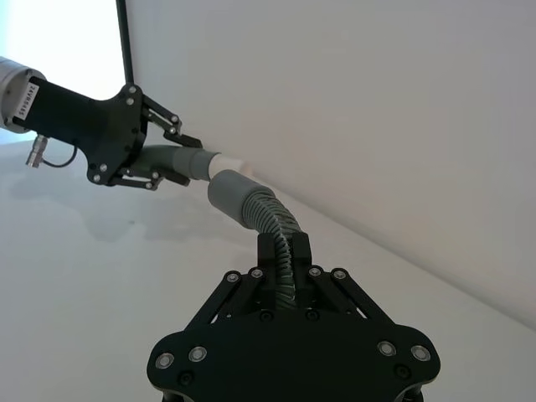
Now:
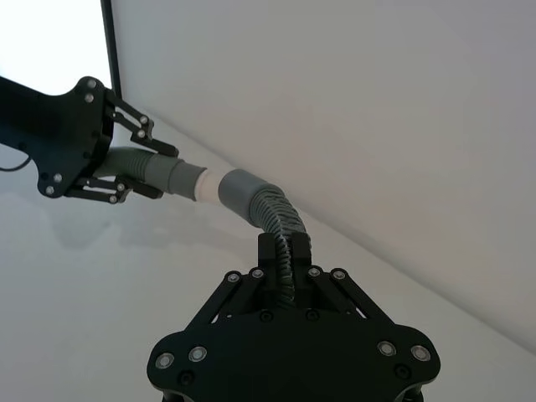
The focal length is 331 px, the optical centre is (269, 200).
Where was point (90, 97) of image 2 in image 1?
[131, 101]
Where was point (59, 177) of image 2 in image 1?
[104, 167]
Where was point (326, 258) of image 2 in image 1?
[329, 250]
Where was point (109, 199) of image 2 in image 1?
[145, 186]
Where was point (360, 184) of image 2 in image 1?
[360, 179]
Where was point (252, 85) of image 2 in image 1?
[259, 94]
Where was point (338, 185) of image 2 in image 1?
[340, 181]
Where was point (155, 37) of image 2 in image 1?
[169, 56]
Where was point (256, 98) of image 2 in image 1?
[263, 106]
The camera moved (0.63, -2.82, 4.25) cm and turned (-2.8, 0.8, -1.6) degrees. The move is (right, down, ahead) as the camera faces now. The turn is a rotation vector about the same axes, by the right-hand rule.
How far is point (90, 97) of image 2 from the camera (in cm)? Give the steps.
In image 1: (131, 101)
Lens distortion: small
With the camera's turn undone = (131, 101) rotated by (2.8, -0.8, 1.6) degrees = (126, 78)
Disparity in x = 126 − 90 = 36 px
Pixels from centre = 126 − 269 = -143 px
Depth = (focal length × move right − pixels from centre × move ahead) ÷ disparity = (331 × 0.63 − (-143) × 4.25) ÷ 36 = (208.53 − (-607.75)) ÷ 36 = 816.28 ÷ 36 = 22.7 cm
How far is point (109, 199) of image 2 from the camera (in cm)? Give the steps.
In image 1: (145, 186)
Lens distortion: small
With the camera's turn undone = (145, 186) rotated by (2.8, -0.8, 1.6) degrees = (140, 166)
Disparity in y = 166 − 199 = -33 px
Pixels from centre = 166 − 200 = -34 px
Depth = (focal length × move down − pixels from centre × move ahead) ÷ disparity = (331 × (-2.82) − (-34) × 4.25) ÷ (-33) = (-933.42 − (-144.5)) ÷ (-33) = -788.92 ÷ (-33) = 23.9 cm
